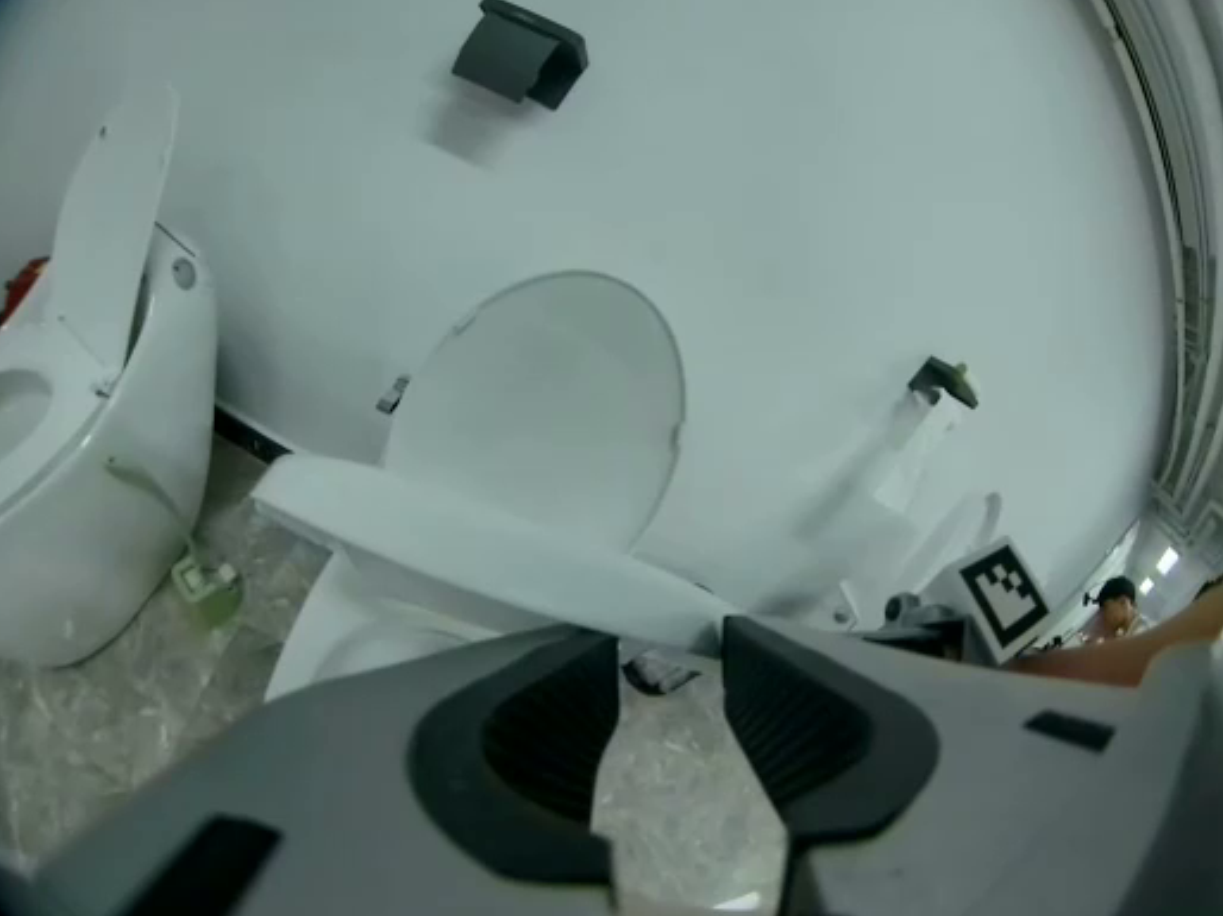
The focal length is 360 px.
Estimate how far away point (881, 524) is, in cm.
105.3
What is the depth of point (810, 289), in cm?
65.9
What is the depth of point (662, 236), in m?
0.580
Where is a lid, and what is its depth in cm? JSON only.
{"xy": [548, 410], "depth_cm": 41.7}
